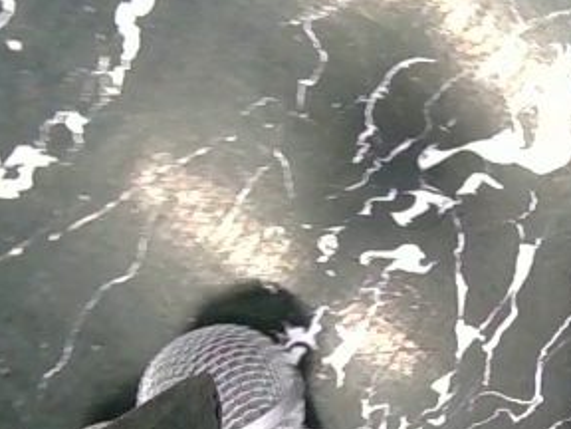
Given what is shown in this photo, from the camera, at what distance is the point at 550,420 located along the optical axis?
263 mm

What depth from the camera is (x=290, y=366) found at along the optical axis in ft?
0.80

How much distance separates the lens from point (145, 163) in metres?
0.26

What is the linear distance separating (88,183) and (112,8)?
5.5 centimetres

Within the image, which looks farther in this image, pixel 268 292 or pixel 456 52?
pixel 268 292

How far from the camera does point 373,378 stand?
26.9cm

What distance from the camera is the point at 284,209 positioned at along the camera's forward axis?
0.854 feet

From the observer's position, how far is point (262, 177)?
259 millimetres

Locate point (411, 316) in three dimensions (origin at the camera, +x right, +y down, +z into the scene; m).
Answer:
(0.043, 0.035, 0.262)

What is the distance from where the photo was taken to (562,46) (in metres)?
0.24

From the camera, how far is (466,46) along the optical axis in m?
0.24

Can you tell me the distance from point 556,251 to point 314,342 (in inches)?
3.48

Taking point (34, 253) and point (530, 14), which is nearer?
point (530, 14)

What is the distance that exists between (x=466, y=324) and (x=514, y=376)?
2.6 cm

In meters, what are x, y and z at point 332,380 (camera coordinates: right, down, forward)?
(0.017, 0.058, 0.271)

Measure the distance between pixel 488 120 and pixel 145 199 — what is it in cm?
11.4

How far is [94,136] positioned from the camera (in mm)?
264

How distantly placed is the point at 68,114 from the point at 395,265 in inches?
4.52

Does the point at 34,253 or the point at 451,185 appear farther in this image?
the point at 34,253

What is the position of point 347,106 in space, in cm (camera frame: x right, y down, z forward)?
(2.0, -3.4, 25.0)

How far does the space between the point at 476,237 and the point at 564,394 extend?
2.61 inches
